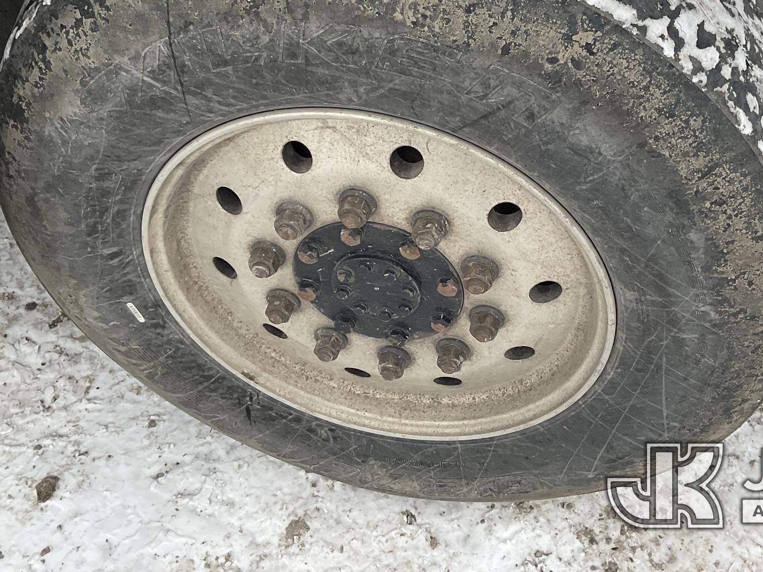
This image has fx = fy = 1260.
> Guess the length of the wheel hub near (378, 274). No need to be exact.
roughly 0.6 m
> how long the black hub cover near (379, 283) is? No need to be exact.
roughly 0.2 m
> Estimate depth: the wheel hub near (378, 274). No need to be exact.
roughly 1.6 m
> From this vantage point, how far off is the black hub cover near (379, 283)? No need to be exact.
roughly 1.6 m
